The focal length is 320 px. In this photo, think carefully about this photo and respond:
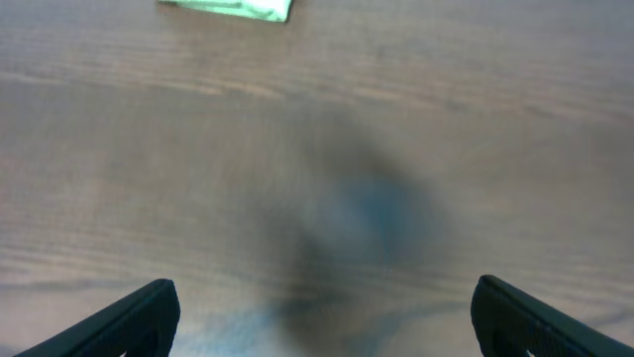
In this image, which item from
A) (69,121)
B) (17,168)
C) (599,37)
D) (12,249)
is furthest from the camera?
(599,37)

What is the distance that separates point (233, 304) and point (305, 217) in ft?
0.277

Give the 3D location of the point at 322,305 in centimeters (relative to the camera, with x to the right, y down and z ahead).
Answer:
(0.2, 9.2, 23.4)

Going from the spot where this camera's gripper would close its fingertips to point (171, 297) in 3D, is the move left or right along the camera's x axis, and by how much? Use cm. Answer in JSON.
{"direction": "left", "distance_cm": 4.3}

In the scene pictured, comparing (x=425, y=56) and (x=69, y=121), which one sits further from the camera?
(x=425, y=56)

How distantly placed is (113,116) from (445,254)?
0.319m

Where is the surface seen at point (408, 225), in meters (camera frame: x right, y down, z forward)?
(0.073, 0.038, 0.264)

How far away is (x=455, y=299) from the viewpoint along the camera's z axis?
239mm

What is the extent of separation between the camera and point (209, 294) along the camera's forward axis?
23.4cm

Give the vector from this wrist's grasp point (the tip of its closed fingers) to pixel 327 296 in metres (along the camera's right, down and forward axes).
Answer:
(0.007, 0.052, 0.142)

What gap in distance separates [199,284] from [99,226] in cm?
9.6

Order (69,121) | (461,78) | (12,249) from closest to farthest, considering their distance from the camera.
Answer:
(12,249) → (69,121) → (461,78)

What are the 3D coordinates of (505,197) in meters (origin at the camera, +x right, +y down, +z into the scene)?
(0.162, 0.016, 0.278)

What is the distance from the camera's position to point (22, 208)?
10.09 inches

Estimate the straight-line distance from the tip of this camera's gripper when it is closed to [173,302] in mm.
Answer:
43

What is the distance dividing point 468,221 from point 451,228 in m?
0.017

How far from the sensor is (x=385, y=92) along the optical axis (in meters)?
0.325

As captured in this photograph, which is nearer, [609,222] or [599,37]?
[609,222]

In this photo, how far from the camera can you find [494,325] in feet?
0.244

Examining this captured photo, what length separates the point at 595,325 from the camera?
9.27 inches

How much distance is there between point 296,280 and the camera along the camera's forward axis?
241 millimetres

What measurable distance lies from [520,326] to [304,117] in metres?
0.264

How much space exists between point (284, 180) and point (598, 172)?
28.9cm

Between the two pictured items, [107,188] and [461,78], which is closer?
[107,188]

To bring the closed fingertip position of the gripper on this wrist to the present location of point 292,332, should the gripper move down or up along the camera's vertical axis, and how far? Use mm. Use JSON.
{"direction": "down", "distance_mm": 74}

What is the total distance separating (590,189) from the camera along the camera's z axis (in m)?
0.286

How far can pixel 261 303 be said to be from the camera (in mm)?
233
